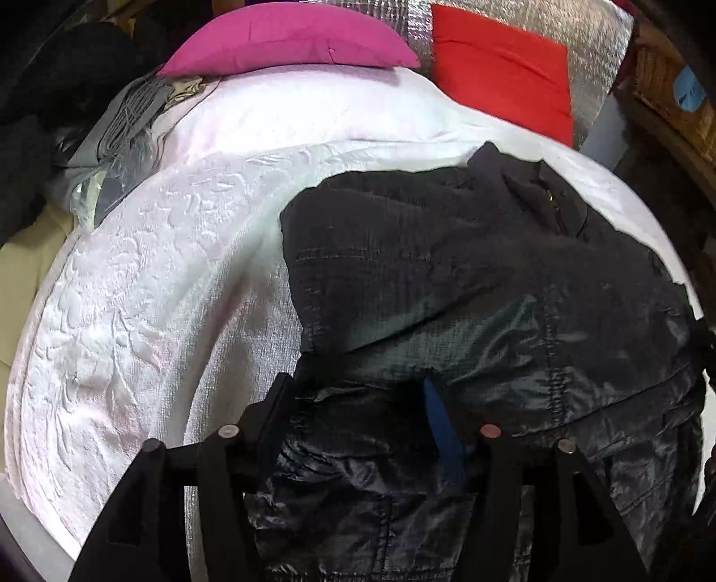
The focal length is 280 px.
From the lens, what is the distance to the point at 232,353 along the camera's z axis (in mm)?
199

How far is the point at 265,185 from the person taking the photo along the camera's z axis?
0.303m

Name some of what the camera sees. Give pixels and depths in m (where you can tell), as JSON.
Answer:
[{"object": "pink pillow", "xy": [286, 40]}, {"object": "large black jacket", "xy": [470, 286], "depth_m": 0.175}, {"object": "red cushion", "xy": [500, 58]}, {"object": "white textured cover", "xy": [148, 313], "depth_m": 0.221}]

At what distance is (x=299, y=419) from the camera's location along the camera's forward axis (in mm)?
141

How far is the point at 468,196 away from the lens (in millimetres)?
225

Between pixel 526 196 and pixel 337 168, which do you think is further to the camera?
pixel 337 168

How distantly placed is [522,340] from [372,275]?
108 millimetres

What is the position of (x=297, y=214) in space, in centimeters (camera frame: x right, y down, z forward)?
(-4.4, -6.7, 18.6)

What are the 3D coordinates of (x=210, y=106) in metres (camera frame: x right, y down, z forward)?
(-0.280, -0.379, 0.357)

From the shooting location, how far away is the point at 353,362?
14.9 cm

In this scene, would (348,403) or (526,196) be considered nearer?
(348,403)

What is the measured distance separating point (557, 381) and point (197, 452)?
7.72 inches

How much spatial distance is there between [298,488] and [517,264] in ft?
0.728

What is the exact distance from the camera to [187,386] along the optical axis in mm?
178

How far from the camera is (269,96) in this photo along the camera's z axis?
0.326 m

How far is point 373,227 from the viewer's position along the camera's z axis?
0.626 ft

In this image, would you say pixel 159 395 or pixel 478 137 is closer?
pixel 159 395

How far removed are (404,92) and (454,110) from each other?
11.8cm
